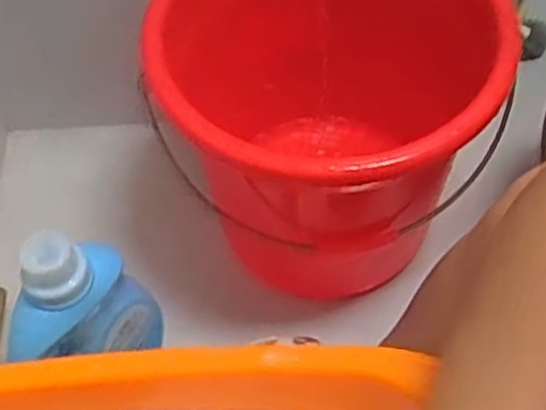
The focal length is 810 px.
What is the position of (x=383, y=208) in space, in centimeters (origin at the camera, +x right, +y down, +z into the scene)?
(12.1, 0.3, 88.8)

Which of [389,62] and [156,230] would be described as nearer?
[389,62]

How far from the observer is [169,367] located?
0.487 meters

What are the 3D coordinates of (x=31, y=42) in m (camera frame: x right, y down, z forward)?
(-0.349, -0.235, 1.154)

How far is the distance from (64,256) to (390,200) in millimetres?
354

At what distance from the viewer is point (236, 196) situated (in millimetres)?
848

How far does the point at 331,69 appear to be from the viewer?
3.498 ft

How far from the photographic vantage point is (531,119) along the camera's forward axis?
1.188m

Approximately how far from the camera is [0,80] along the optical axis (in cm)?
120.2

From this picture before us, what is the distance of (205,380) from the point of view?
1.599ft

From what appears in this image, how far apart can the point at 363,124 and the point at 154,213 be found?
0.358 metres

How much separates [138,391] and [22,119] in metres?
0.876

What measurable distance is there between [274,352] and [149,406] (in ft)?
0.292

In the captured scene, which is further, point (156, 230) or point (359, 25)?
point (156, 230)

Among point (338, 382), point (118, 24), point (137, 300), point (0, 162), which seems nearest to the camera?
point (338, 382)

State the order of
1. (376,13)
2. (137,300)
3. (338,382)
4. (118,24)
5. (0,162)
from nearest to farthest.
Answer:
1. (338,382)
2. (137,300)
3. (376,13)
4. (118,24)
5. (0,162)

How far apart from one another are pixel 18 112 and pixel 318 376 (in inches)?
36.55

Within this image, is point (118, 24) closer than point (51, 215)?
Yes

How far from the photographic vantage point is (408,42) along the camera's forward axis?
105.6 cm

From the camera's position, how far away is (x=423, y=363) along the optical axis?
1.531 feet

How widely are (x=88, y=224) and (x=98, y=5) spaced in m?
0.351

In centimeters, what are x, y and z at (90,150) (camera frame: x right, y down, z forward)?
(-28.2, -8.4, 124.0)

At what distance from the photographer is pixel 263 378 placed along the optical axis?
0.480 m
